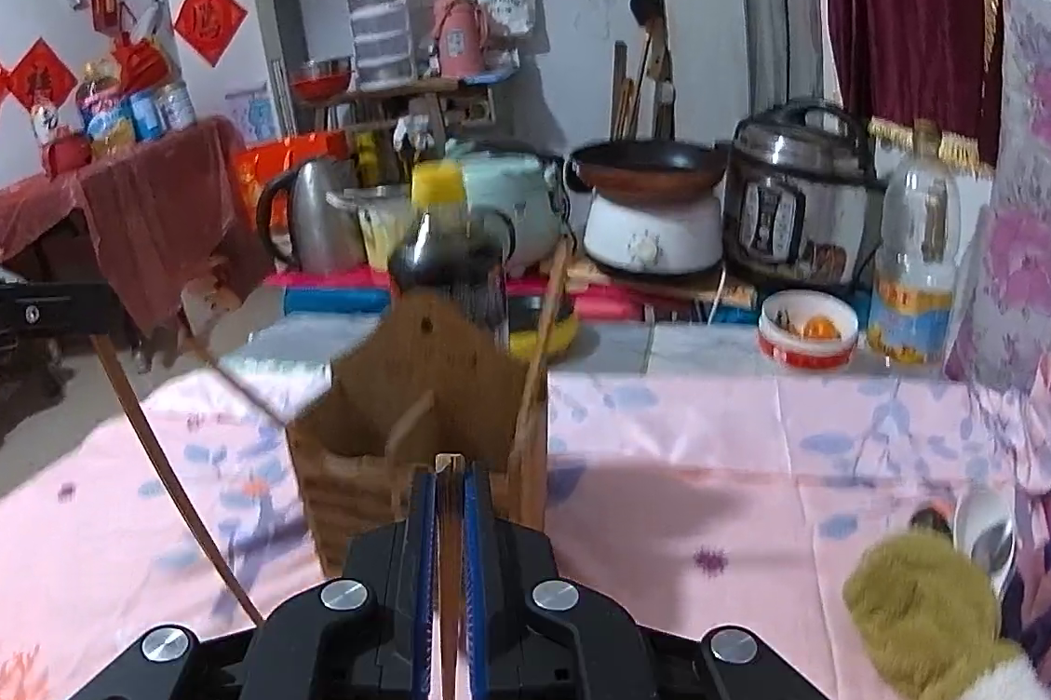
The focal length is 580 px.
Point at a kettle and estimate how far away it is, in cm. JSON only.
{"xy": [323, 231], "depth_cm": 105.7}
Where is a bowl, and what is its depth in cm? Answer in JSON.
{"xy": [788, 349], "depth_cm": 52.1}
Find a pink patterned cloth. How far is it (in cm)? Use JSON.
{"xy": [727, 500], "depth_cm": 39.8}
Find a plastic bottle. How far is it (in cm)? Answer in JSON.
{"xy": [913, 264], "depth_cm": 48.2}
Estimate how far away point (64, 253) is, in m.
1.953
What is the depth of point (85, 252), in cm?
198.1
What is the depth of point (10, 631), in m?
0.305
